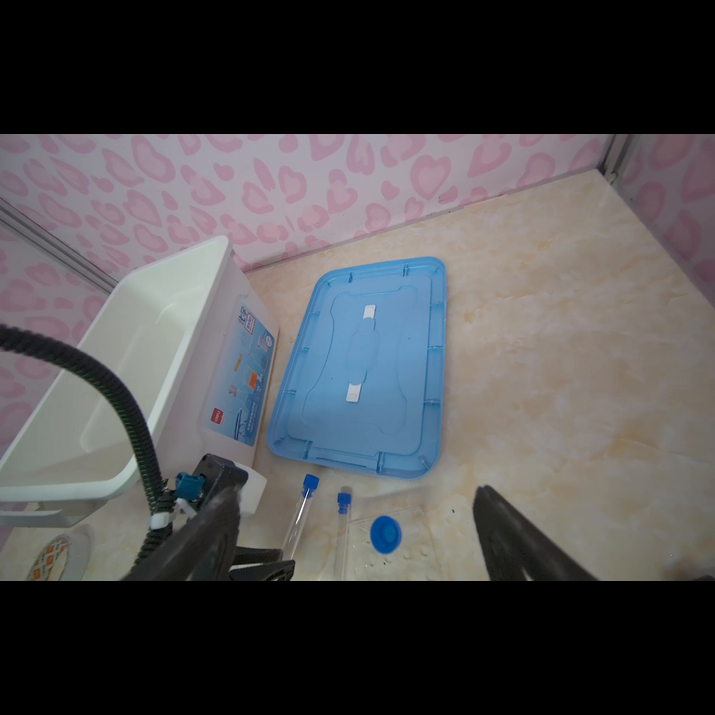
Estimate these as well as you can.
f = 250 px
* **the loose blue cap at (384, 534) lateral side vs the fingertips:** Right
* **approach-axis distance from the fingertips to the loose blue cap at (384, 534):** 0.7 inches
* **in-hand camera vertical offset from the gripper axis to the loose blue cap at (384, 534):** Down 2.1 inches
